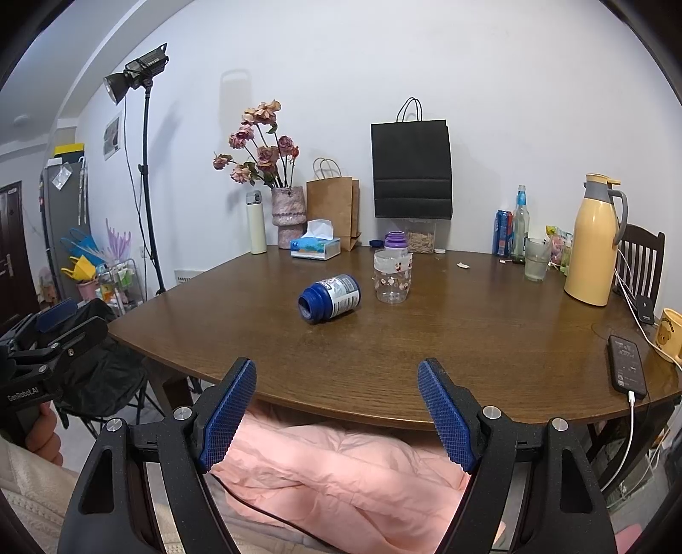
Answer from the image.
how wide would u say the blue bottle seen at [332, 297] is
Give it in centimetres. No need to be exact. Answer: approximately 6 centimetres
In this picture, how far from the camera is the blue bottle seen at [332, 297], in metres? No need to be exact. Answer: approximately 0.42 metres
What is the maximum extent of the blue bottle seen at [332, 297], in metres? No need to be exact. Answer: approximately 0.11 metres
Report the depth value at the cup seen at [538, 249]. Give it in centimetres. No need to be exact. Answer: approximately 54 centimetres
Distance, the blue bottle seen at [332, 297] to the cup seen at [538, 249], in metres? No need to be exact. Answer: approximately 0.57 metres
